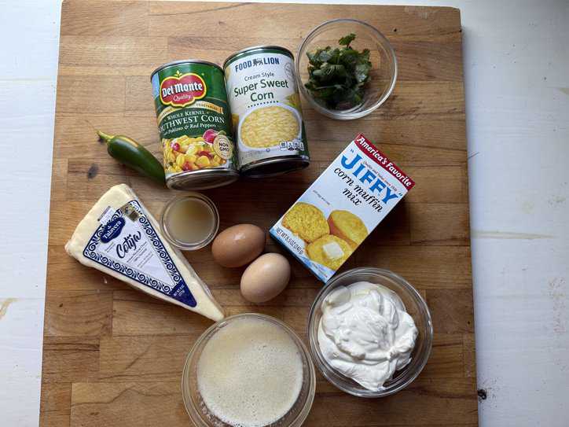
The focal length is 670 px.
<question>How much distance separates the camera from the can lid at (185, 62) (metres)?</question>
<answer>0.637 meters.</answer>
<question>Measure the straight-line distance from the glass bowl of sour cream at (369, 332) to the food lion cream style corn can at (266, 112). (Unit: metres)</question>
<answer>0.232 meters.</answer>
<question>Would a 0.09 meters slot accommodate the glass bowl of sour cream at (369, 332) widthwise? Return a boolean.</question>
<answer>False</answer>
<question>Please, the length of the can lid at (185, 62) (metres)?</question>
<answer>0.069 meters.</answer>
